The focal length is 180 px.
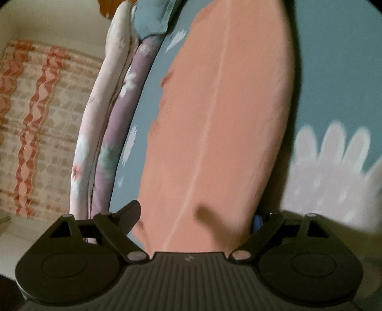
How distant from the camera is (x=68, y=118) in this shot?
1.768 metres

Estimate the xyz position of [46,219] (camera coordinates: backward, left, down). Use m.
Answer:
(-1.752, 1.975, 0.798)

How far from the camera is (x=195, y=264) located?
5.7 cm

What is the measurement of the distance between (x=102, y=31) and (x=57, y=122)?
1.236m

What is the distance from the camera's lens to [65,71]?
159.8cm

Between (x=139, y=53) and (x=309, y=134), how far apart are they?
78.7 cm

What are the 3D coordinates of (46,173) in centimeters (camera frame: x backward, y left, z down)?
(-170.8, 181.9, 16.0)

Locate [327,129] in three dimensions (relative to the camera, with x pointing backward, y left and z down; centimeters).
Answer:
(-8.8, -8.9, -2.0)

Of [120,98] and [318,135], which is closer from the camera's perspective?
[318,135]

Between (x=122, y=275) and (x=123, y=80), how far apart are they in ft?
2.630

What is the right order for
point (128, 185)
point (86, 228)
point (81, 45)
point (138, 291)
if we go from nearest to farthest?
point (138, 291) < point (86, 228) < point (128, 185) < point (81, 45)

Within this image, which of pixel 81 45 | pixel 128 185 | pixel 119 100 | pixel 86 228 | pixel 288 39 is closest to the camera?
pixel 86 228

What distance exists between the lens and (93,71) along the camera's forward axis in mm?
1790

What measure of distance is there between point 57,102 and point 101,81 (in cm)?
163.8

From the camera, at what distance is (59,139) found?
1744mm

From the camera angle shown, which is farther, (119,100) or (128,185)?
(119,100)

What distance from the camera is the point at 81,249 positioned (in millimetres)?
57

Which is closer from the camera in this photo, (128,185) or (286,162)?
(286,162)

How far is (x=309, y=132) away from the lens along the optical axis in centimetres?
10.0

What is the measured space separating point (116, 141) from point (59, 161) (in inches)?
67.32

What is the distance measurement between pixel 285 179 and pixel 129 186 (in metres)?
0.430

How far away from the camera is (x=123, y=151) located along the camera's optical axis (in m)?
0.679

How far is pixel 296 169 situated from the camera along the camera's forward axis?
0.105 meters
